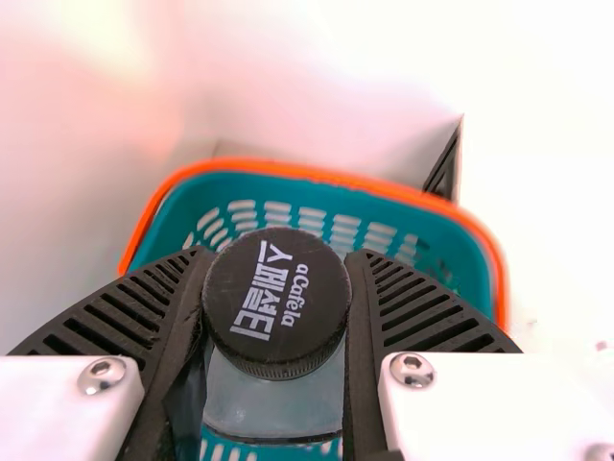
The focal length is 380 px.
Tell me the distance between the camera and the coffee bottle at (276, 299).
The camera is 95 millimetres from the coffee bottle at (276, 299).

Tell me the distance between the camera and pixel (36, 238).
The camera is 288 millimetres from pixel (36, 238).

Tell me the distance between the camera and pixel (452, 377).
The camera is 63 millimetres from pixel (452, 377).

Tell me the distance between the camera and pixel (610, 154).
The camera is 397 millimetres from pixel (610, 154).

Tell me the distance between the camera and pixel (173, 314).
The camera is 88 millimetres from pixel (173, 314).

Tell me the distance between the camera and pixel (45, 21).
The camera is 255 millimetres from pixel (45, 21).

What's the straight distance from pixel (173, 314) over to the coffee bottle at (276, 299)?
I'd say 25 millimetres.

